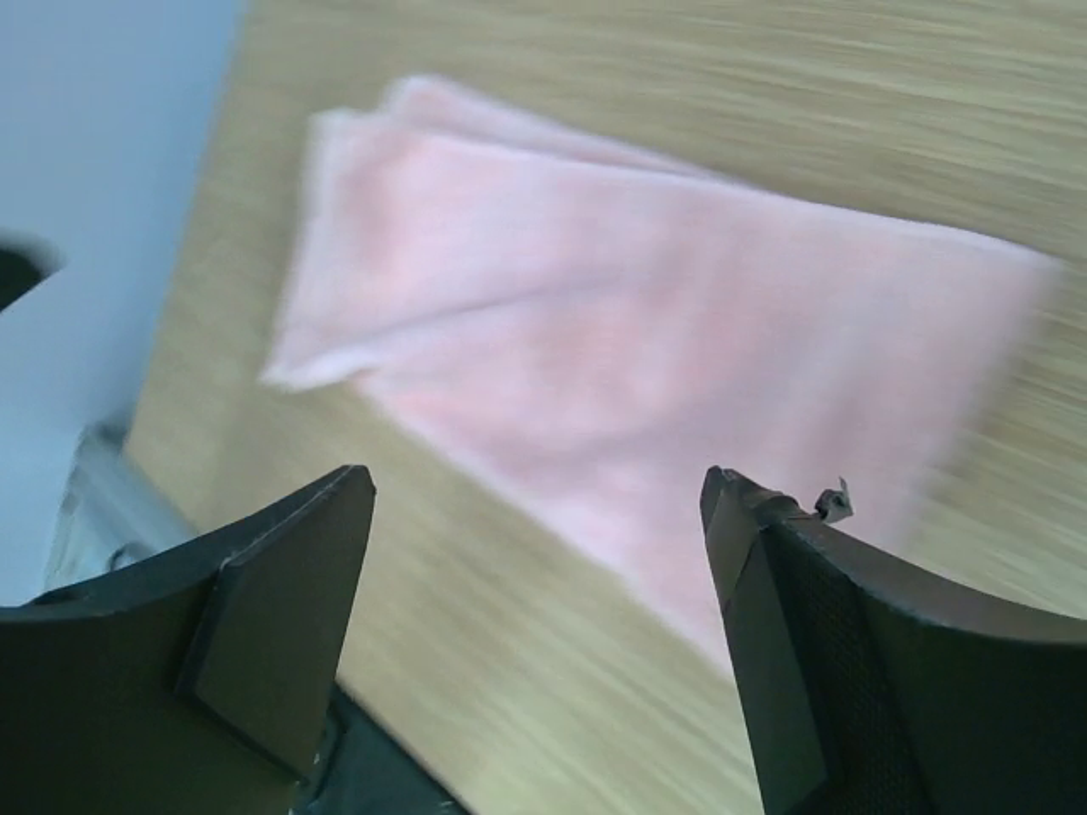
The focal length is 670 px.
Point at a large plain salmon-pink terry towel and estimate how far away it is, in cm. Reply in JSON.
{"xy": [598, 318], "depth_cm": 34.4}
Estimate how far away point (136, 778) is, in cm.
7.0
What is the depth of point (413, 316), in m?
0.414
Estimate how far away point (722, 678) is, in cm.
30.3
